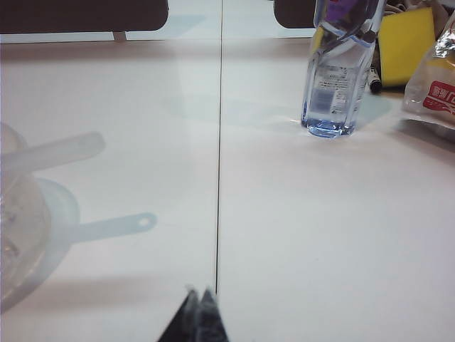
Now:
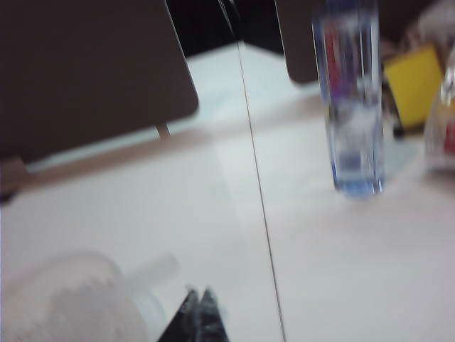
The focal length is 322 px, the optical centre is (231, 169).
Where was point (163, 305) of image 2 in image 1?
[79, 203]
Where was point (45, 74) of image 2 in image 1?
out of view
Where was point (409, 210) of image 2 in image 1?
[373, 158]
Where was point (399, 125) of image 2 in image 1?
[379, 79]
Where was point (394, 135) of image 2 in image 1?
[370, 89]
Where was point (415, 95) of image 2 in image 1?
[402, 52]
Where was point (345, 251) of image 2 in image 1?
[300, 183]
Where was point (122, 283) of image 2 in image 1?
[33, 175]
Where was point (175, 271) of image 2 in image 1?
[102, 173]
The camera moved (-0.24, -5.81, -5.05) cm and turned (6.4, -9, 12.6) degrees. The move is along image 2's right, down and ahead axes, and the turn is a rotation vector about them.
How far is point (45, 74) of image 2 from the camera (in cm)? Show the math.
Match in image 1: out of view, so can't triangulate
Estimated depth ~ 65.9 cm
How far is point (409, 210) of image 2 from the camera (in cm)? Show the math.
Match in image 1: (373, 158)
Lens distortion: small
Corrected for the turn = (373, 158) rotated by (-6.4, 9, -12.6) degrees = (435, 155)
Parallax in y = 155 - 210 = -55 px
Pixels from centre = 155 - 169 = -14 px
Depth = (focal length * move down - pixels from centre * move ahead) / parallax = (322 * (-5.81) - (-14) * (-5.05)) / (-55) = (-1870.82 - 70.7) / (-55) = -1941.52 / (-55) = 35.3 cm
